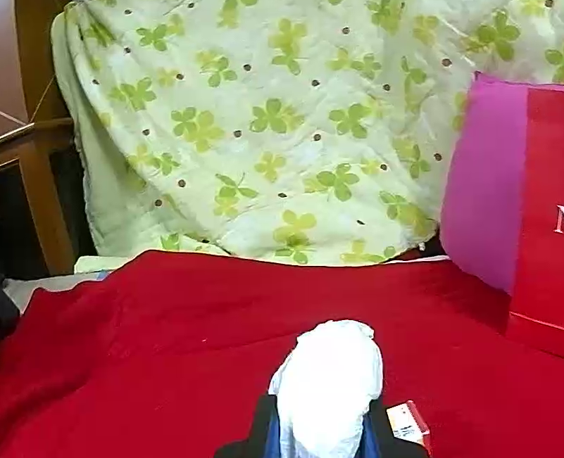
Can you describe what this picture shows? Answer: A gripper holds a crumpled white item above a red cloth, with a pink cushion and a red object on the right and a leaf-and-flower patterned fabric behind.
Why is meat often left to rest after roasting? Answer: So it keeps more of its juices
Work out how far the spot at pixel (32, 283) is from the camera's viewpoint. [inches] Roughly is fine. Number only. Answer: 37
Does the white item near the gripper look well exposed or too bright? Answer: Too bright, with washed-out detail
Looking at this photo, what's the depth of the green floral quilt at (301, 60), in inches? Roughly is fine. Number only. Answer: 42
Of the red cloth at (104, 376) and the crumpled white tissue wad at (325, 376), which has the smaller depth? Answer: crumpled white tissue wad
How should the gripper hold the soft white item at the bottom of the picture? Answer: Gently, with a light but secure squeeze
